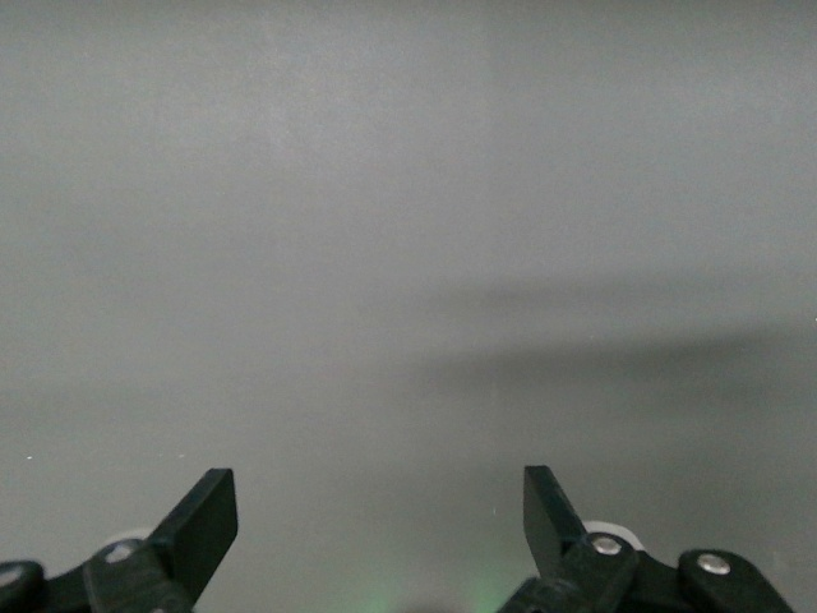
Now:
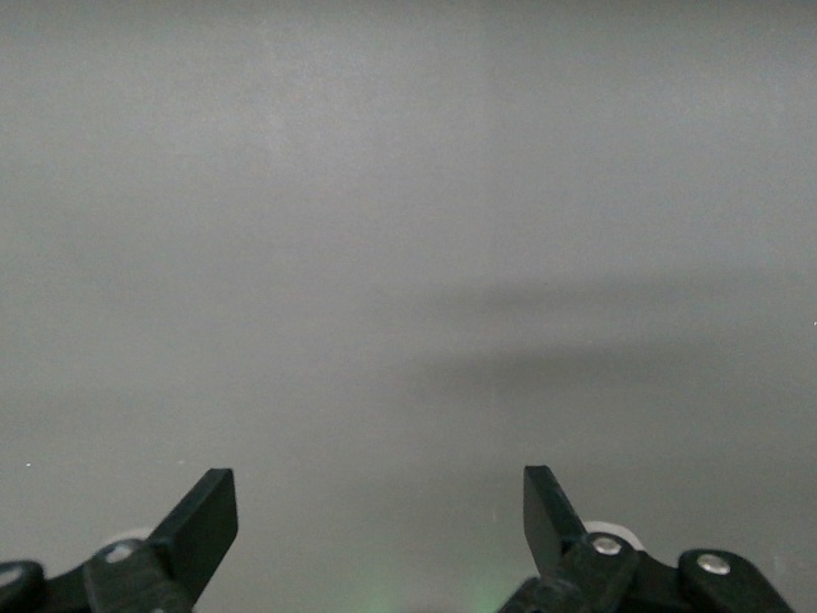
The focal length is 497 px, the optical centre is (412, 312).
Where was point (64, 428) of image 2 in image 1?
[65, 421]
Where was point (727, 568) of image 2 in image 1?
on the gripper
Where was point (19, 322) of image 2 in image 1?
[20, 315]
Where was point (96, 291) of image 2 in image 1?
[97, 284]
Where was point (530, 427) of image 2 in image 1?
[531, 422]
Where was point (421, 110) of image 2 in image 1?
[424, 103]
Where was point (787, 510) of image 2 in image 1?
[786, 505]
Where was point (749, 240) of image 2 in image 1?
[752, 236]
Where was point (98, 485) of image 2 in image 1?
[99, 479]
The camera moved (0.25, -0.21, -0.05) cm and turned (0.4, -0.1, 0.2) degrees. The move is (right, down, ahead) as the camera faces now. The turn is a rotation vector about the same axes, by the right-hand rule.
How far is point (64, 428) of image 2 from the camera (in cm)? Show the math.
Same point in image 1: (65, 421)
Lens distortion: small
Without the rotation = (65, 421) rotated by (-0.4, 0.1, -0.2) degrees = (66, 426)
Shift in x = 66 - 64 = 2 px, too small to triangulate
Depth by eye ≈ 58.4 cm
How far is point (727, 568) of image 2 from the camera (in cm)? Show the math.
Same point in image 1: it moves with the camera, so can't triangulate
Depth by eye ≈ 9.4 cm
